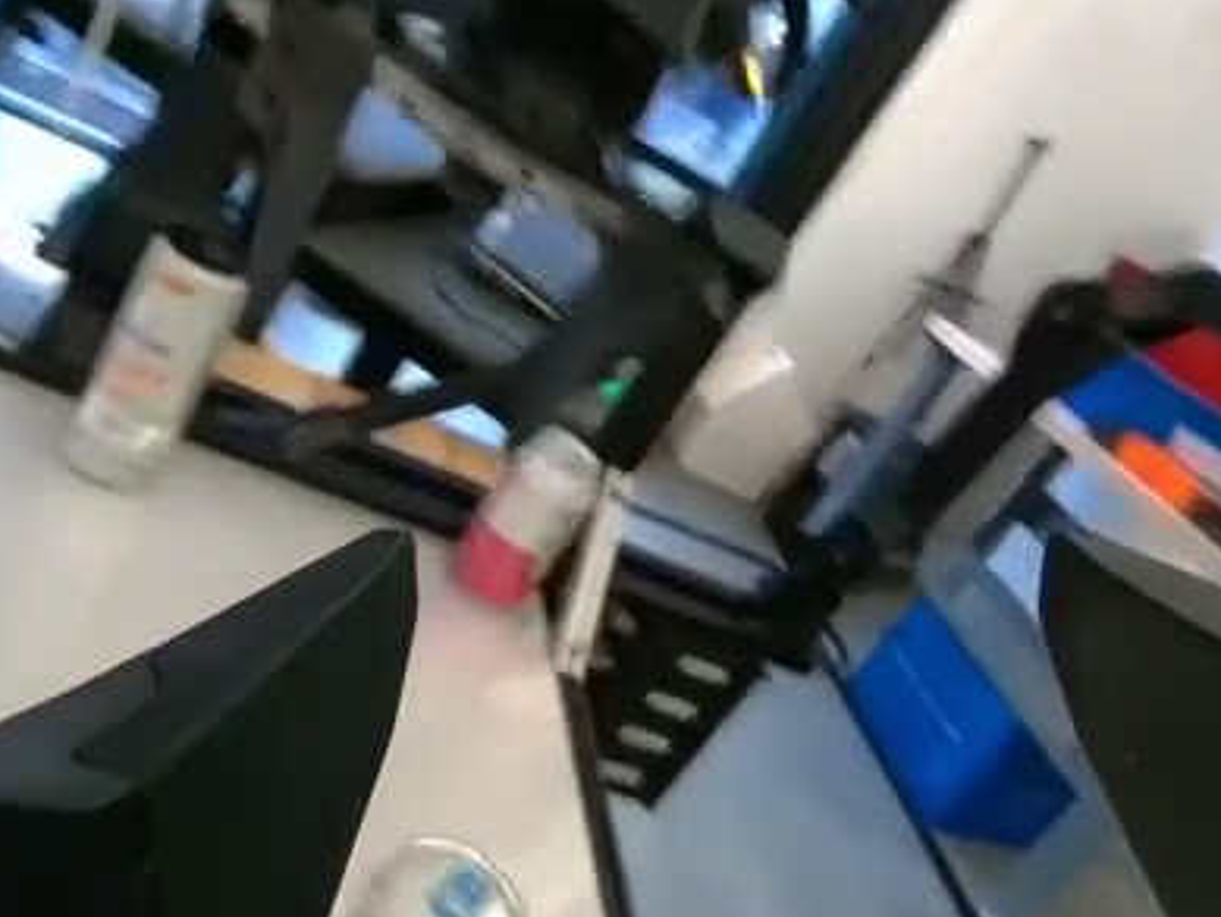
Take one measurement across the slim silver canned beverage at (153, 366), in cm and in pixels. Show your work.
Physical span ≈ 5.8 cm
Endpoints: (106, 346), (203, 388)
Span in the image = sqrt((203 - 106)^2 + (388 - 346)^2) = 106 px
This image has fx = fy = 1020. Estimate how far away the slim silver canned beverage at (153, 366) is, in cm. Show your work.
Depth = focal length * physical span / span in the image = 1020 * 5.8 / 106 = 55.8 cm
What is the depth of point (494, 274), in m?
1.149
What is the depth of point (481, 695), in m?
0.637
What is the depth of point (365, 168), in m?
1.052
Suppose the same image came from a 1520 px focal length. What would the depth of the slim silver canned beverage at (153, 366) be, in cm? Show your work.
Depth = focal length * physical span / span in the image = 1520 * 5.8 / 106 = 83.2 cm
